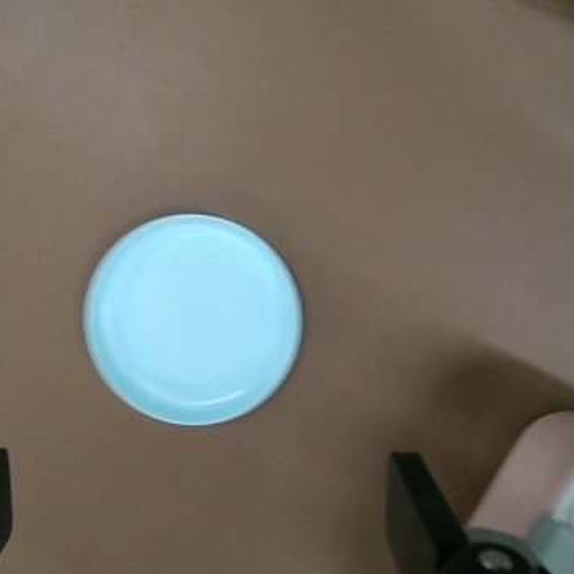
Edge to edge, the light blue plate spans 192 millimetres.
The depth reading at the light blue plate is 572 millimetres.
